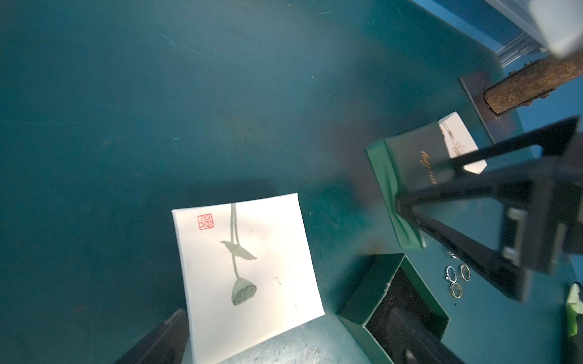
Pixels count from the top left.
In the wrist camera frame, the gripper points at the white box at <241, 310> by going down.
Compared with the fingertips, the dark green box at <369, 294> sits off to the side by seven centimetres right.
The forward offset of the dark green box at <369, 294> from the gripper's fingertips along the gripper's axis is six centimetres.
